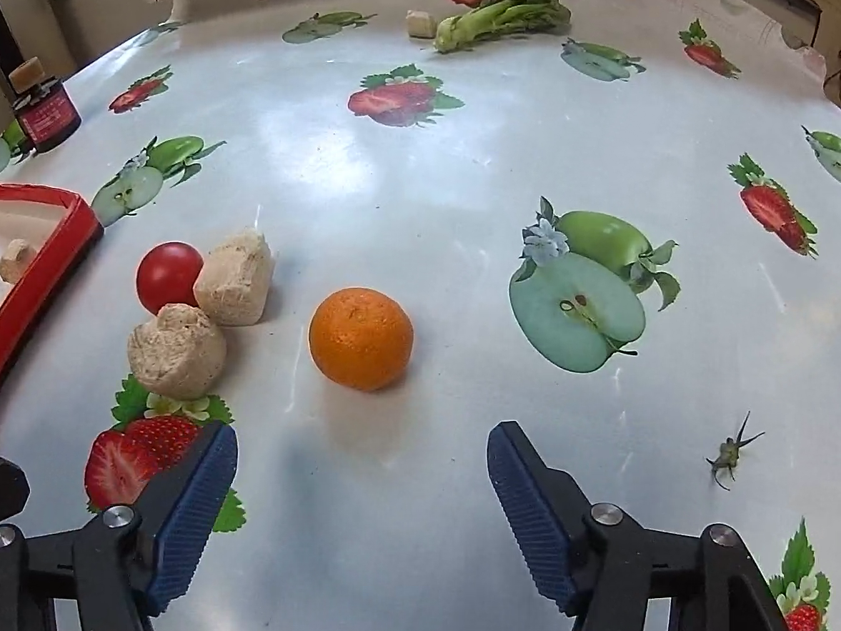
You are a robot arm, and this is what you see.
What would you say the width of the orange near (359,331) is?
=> Roughly 3.5 cm.
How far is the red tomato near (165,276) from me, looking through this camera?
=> Roughly 16.7 cm.
